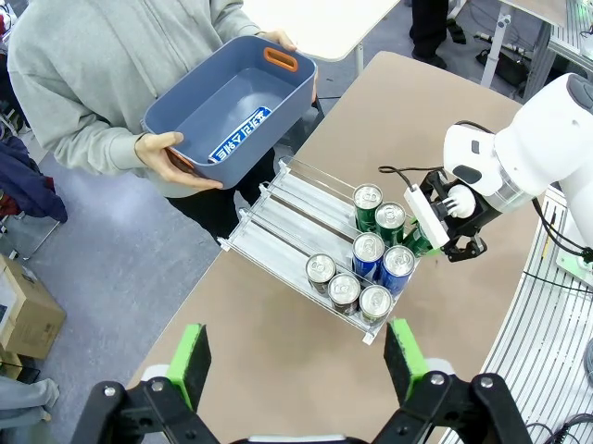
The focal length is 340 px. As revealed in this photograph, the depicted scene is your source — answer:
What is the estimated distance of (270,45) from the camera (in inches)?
22.92

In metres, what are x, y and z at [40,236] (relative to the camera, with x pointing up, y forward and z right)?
(-0.089, 2.026, -1.982)

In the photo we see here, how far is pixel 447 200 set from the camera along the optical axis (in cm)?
35.1

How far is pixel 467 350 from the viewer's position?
552 millimetres

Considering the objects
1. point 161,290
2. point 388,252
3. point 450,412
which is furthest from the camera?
point 161,290

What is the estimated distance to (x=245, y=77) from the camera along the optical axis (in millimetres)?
649

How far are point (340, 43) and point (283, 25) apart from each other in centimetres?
25.6

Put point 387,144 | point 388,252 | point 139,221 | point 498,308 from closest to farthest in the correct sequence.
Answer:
point 388,252
point 498,308
point 387,144
point 139,221

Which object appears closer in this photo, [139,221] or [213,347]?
[213,347]

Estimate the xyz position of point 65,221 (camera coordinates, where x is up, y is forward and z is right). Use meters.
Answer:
(0.024, 2.023, -1.697)

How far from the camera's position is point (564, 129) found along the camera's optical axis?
0.23m

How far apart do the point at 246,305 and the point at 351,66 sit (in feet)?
6.85

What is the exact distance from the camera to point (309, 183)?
2.496 ft

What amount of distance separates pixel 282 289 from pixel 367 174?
32.3cm

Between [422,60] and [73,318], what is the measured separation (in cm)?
289.9

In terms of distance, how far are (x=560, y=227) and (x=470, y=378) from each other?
1.787 ft

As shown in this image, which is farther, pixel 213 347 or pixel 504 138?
pixel 213 347

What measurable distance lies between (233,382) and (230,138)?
1.534 feet

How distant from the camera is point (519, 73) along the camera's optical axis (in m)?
1.89

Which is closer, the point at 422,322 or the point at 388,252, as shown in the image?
the point at 388,252

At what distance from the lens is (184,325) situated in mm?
665

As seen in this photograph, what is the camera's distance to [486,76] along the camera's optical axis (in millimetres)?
1538

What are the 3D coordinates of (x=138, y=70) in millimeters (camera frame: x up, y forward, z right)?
(276, 504, -284)
